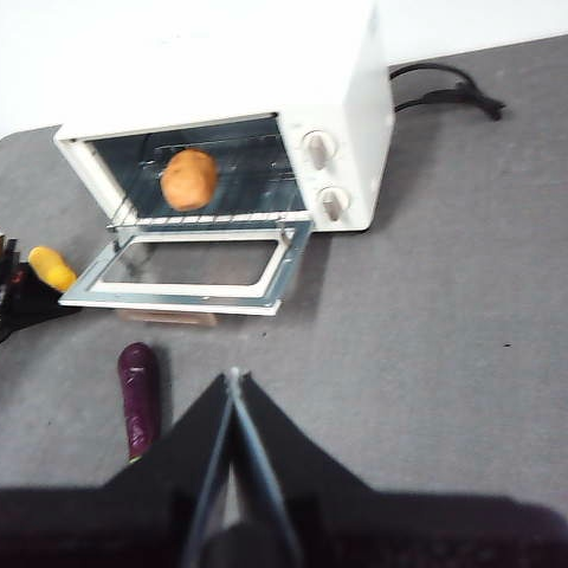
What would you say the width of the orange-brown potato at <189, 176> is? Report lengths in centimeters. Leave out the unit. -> 6.4
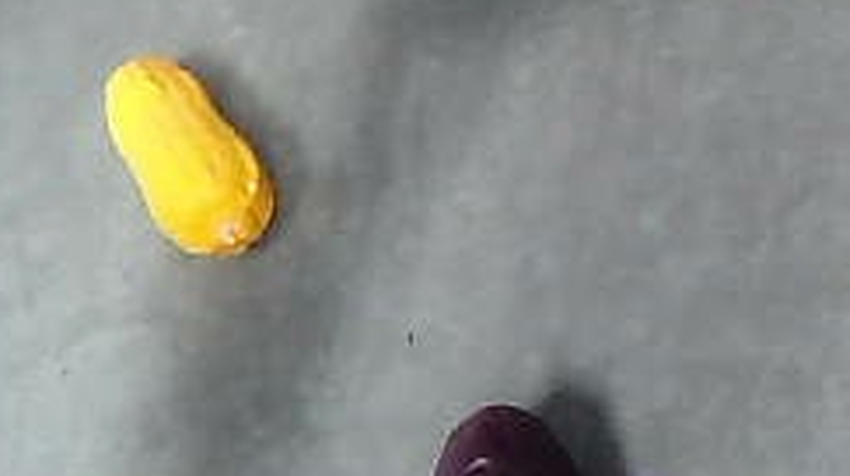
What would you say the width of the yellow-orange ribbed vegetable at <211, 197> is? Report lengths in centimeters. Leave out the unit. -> 4.2
